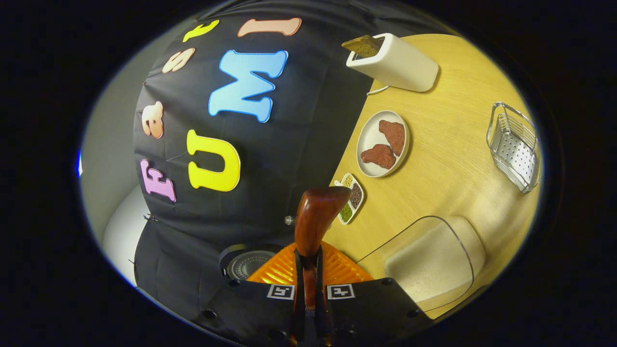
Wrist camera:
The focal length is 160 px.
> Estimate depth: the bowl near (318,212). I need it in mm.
I'd say 91mm.
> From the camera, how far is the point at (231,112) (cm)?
53.6cm or so.
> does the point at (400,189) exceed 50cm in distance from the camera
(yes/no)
no
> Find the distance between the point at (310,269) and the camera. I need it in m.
About 0.100m.
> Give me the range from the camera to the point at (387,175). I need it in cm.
That's 38.3cm.
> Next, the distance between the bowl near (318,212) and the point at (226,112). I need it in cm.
Estimated: 66.2cm.
